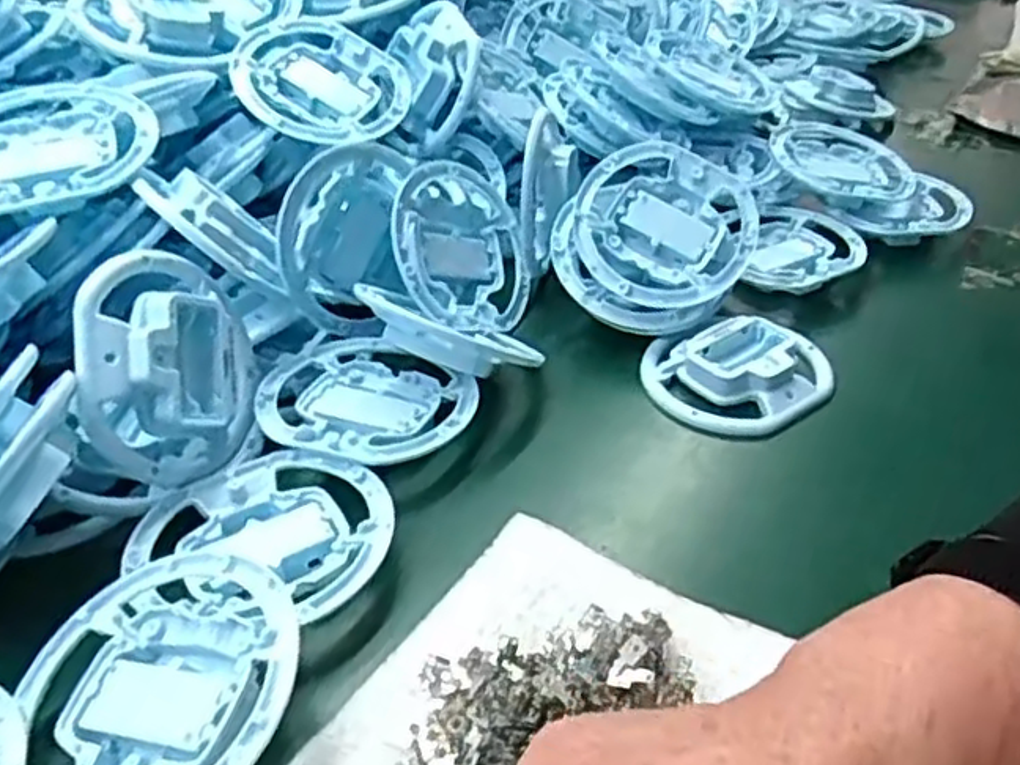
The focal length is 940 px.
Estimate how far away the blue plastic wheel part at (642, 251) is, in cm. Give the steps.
Edge pixels: (694, 153), (607, 326)
True size ≈ 11.3 cm
Apparent size = √((694 − 607)² + (326 − 153)²) = 194 px
Distance = focal length × true size ÷ apparent size = 940 × 11.3 ÷ 194 = 54.8 cm
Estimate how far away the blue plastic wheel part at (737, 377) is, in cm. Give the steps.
Edge pixels: (652, 403), (823, 352)
True size ≈ 9.6 cm
Apparent size = √((823 − 652)² + (403 − 352)²) = 178 px
Distance = focal length × true size ÷ apparent size = 940 × 9.6 ÷ 178 = 50.7 cm
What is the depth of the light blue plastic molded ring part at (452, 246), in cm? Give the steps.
Edge pixels: (460, 163), (460, 330)
True size ≈ 9.6 cm
Apparent size = 330 − 163 = 167 px
Distance = focal length × true size ÷ apparent size = 940 × 9.6 ÷ 167 = 54.0 cm
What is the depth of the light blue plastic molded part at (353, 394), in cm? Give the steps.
Edge pixels: (263, 379), (469, 424)
True size ≈ 10.5 cm
Apparent size = √((469 − 263)² + (424 − 379)²) = 211 px
Distance = focal length × true size ÷ apparent size = 940 × 10.5 ÷ 211 = 46.8 cm
